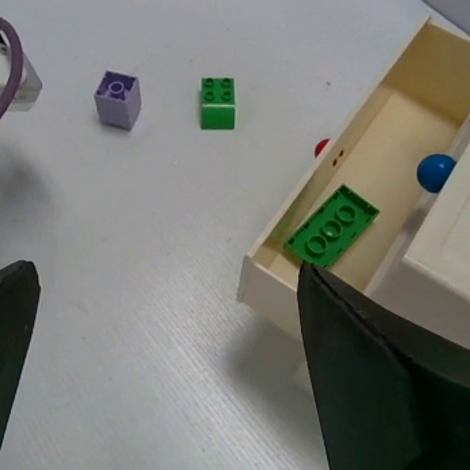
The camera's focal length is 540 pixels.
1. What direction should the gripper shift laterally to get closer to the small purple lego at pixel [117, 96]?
left
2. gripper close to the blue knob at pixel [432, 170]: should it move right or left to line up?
right
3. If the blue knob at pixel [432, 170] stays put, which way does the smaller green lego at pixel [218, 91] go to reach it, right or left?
right
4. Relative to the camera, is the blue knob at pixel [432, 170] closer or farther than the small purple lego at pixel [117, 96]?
closer
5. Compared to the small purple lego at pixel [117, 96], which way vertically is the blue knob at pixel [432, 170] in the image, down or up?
down
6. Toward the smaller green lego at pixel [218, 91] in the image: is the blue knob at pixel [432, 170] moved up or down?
up
